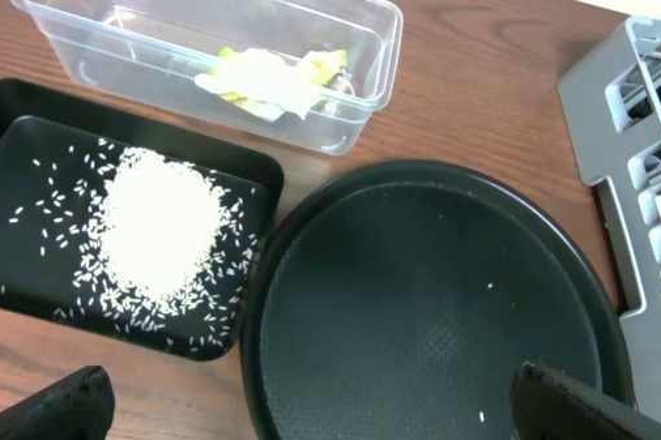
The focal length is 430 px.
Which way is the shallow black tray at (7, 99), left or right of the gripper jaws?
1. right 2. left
2. left
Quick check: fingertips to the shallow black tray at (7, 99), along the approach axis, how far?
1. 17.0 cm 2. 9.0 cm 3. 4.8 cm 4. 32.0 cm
4. 32.0 cm
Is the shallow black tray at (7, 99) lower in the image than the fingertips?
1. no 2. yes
1. no
